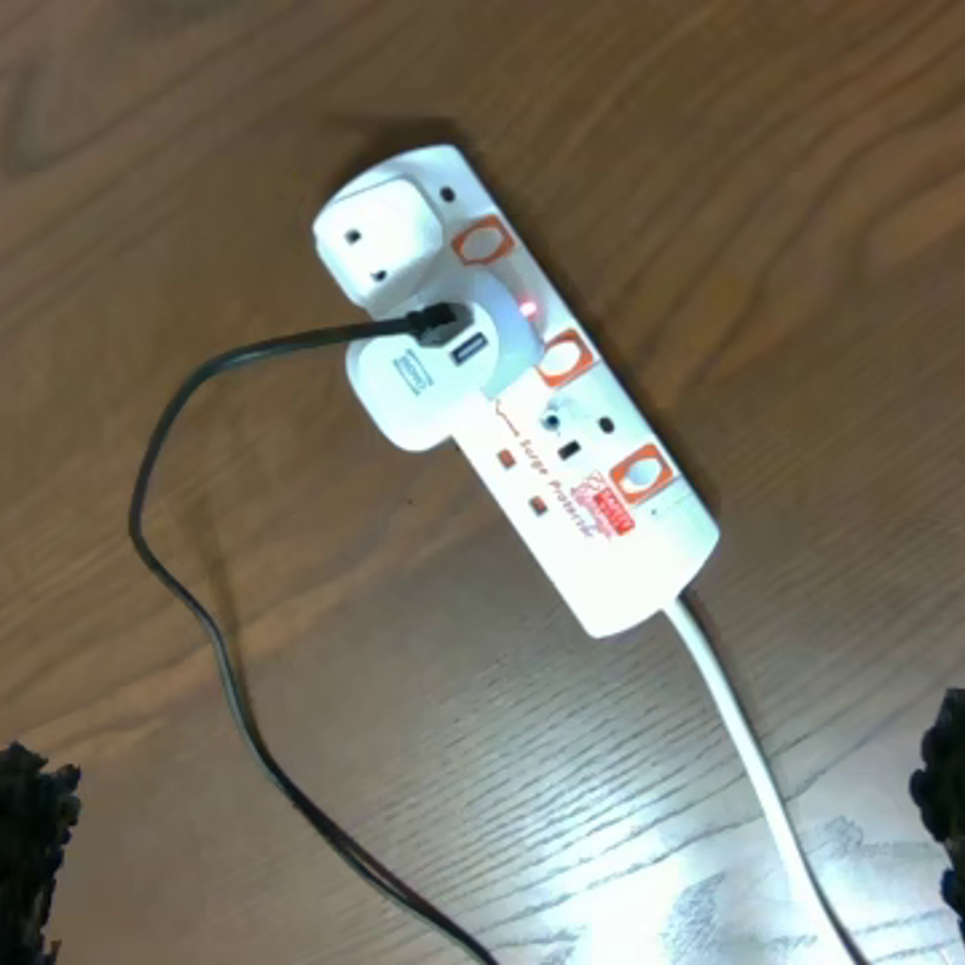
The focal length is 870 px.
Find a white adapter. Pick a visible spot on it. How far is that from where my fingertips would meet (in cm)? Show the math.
Where the fingertips would meet: at (453, 798), depth ≈ 9.5 cm
White adapter: at (513, 390), depth ≈ 33.8 cm
Ahead = object depth − fingertip depth = 33.8 − 9.5 = 24.3 cm
Right of the fingertips ≈ 2.3 cm
Down from the fingertips ≈ -6.9 cm
Distance = √(ahead² + right² + down²) = √(24.3² + 2.3² + (-6.9)²) = 25.4 cm
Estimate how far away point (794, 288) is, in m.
0.342
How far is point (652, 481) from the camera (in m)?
0.337
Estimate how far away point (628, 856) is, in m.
0.378
